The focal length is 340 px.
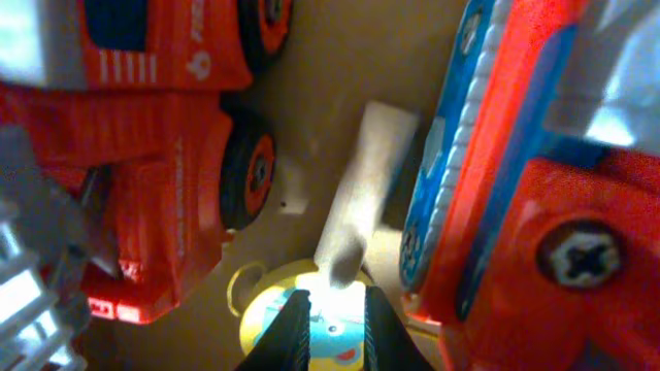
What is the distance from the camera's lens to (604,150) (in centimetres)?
4.8

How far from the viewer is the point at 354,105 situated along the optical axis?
0.100m

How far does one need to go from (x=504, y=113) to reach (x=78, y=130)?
7.0cm

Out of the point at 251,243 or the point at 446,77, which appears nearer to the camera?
the point at 446,77

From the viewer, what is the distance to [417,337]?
0.403 feet

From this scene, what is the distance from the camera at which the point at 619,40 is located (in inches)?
1.58

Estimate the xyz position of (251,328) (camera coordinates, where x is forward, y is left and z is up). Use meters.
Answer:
(0.111, 0.025, -0.048)

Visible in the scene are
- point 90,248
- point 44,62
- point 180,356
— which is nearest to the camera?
point 44,62

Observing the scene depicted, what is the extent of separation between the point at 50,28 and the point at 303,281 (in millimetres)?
86

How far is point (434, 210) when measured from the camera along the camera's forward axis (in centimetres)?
7.6

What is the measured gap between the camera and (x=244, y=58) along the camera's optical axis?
2.96 inches

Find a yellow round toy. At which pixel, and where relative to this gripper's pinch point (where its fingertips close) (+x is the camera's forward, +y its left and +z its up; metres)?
(262, 308), offset (0.014, 0.021, -0.006)

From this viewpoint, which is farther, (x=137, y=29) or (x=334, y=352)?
(x=334, y=352)

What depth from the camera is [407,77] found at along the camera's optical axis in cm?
9.6

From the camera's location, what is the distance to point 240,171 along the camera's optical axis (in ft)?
0.264

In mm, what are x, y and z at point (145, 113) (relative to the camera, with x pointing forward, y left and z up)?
(57, 31, 12)

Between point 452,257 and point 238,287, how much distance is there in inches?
3.10

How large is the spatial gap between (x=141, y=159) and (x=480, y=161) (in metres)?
0.064
